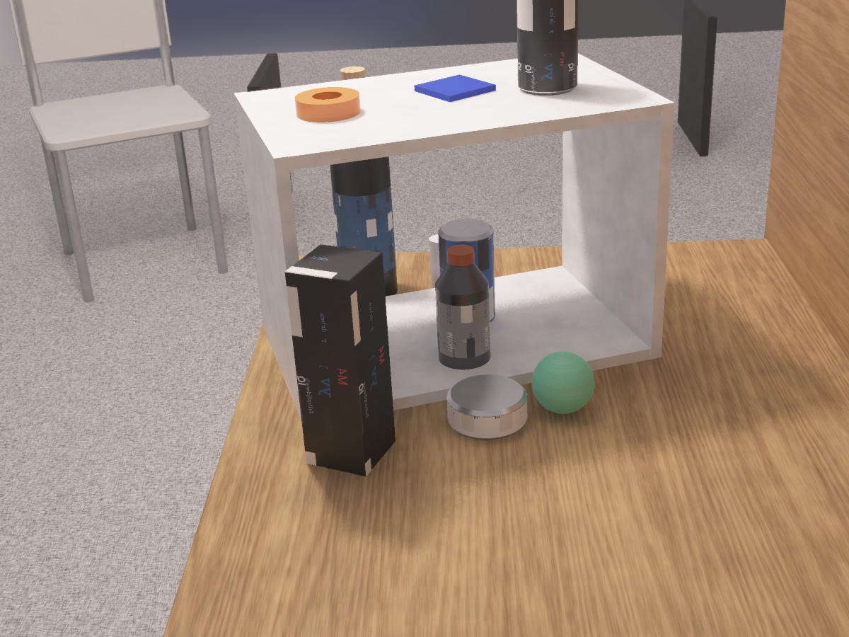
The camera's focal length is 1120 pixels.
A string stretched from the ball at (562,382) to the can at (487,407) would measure 0.3 ft.
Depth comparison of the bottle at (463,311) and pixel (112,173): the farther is pixel (112,173).
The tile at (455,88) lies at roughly 4.1 ft from the camera.
